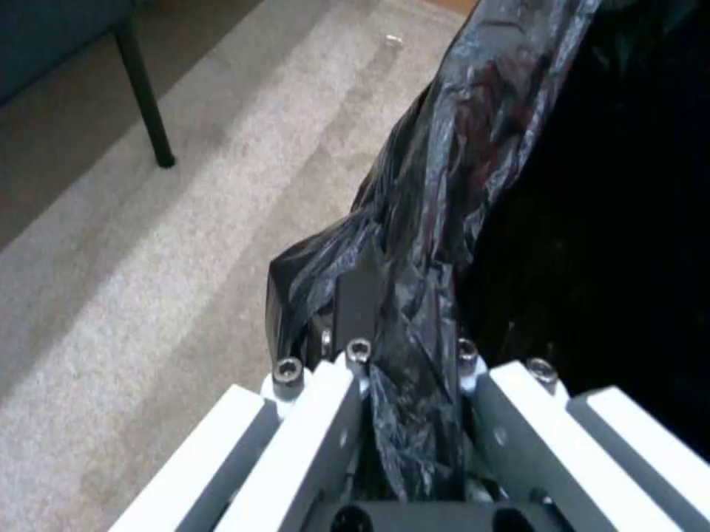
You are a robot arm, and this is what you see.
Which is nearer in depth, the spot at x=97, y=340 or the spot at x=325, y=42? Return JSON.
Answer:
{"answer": "spot at x=97, y=340"}
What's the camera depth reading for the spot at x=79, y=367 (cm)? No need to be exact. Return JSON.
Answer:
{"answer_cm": 43}
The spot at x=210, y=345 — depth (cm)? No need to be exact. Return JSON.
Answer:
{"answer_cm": 46}
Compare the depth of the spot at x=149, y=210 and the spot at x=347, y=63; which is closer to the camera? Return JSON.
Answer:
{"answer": "spot at x=149, y=210"}
